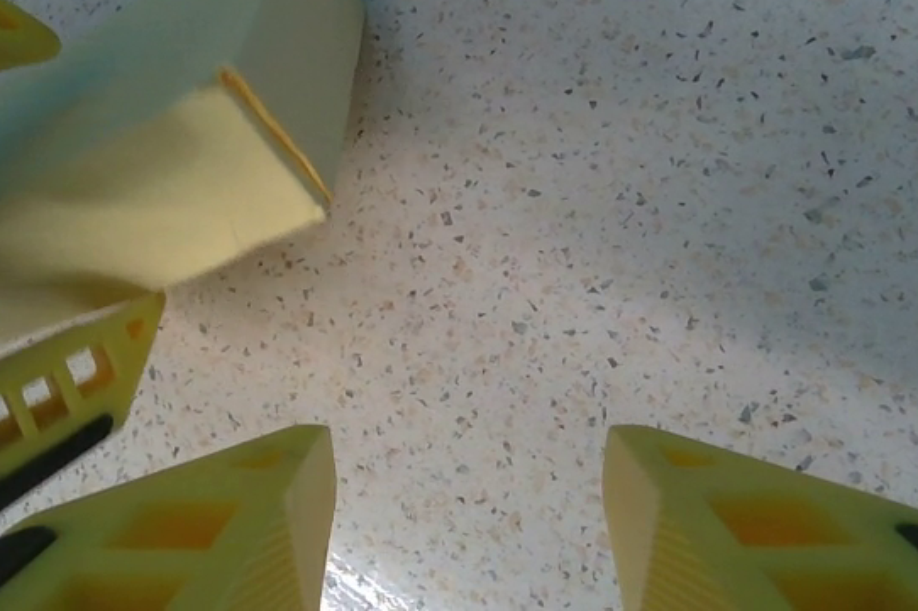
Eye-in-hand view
<question>Tell me the distance between the camera and the paper box at (x=168, y=171).</question>
<answer>Close to 148 millimeters.</answer>
<question>In the image from the wrist camera, what shift lines the gripper up on the paper box at (x=168, y=171)?</question>
<answer>66 millimeters left and 15 millimeters up, then it's aligned.</answer>
